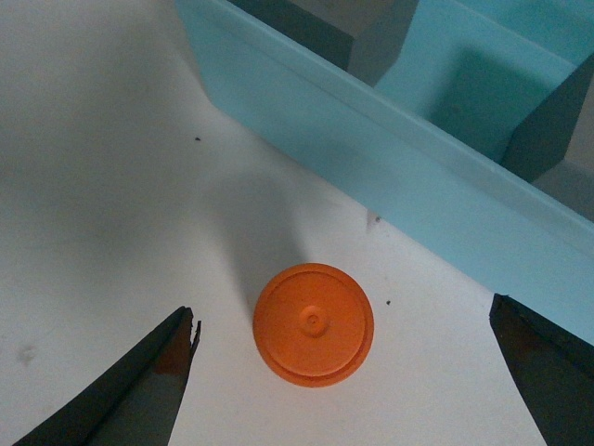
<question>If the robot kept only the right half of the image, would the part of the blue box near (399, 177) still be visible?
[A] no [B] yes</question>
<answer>B</answer>
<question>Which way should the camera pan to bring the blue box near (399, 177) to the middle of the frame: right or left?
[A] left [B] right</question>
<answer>B</answer>
